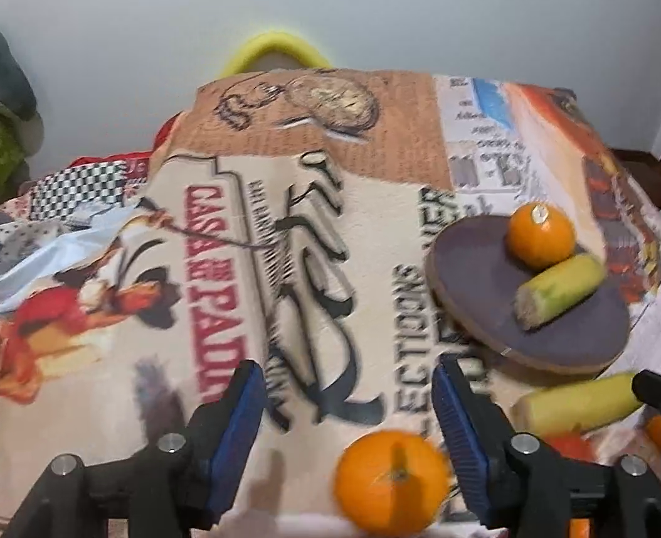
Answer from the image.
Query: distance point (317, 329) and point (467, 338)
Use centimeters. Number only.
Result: 11.2
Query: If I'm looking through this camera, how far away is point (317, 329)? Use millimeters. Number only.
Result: 274
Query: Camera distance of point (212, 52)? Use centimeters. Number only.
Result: 106.0
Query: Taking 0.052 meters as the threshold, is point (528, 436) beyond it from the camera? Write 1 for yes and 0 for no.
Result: 1
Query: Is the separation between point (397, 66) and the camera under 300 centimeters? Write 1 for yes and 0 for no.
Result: 1
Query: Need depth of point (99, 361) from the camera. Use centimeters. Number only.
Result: 21.7
